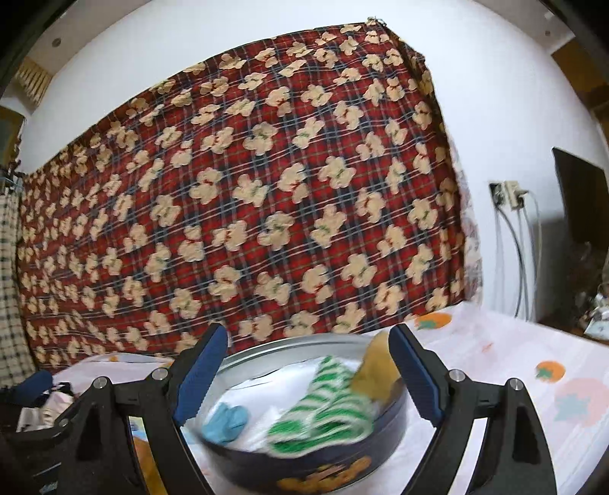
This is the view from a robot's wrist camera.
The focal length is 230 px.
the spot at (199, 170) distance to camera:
43.3 centimetres
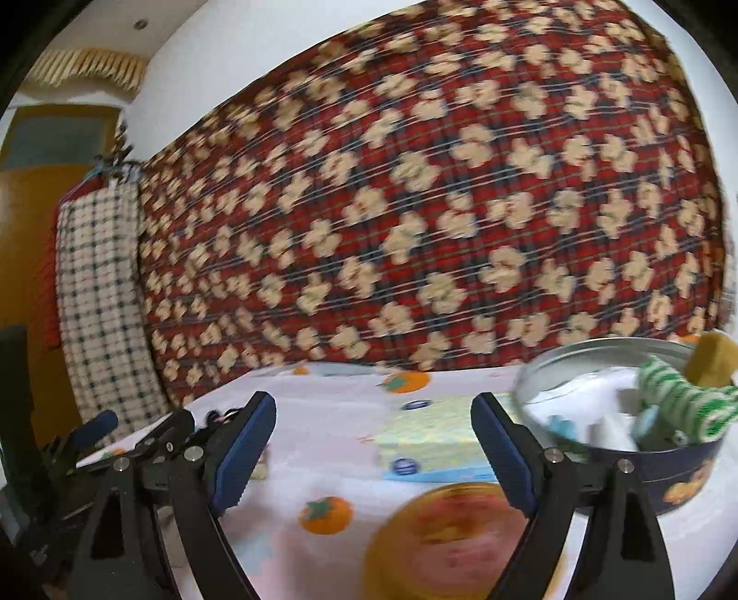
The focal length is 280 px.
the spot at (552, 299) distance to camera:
40.5 centimetres
